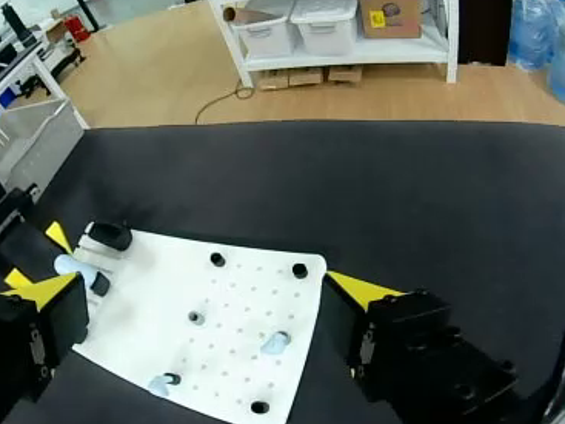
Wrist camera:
<question>Between the spot at pixel (119, 196) and the spot at pixel (20, 213), which is further from where the shot was taken?</question>
<answer>the spot at pixel (119, 196)</answer>
<question>how far the spot at pixel (288, 63) from the spot at pixel (108, 82)
Answer in metres.</question>
<answer>1.740m</answer>
<question>Compute the depth of the spot at pixel (288, 63) in camera coordinates. Answer in metres.</question>
<answer>1.578m</answer>
<question>How far is the spot at pixel (119, 196) from the spot at pixel (127, 381) in metres?</question>
<answer>0.248m</answer>
<question>Is the spot at pixel (37, 139) set back farther from the camera than the spot at pixel (127, 381)? Answer yes or no.</question>
<answer>yes</answer>
<question>How far is the spot at pixel (37, 139) from the spot at pixel (20, 213) in metres?</question>
<answer>0.194m</answer>
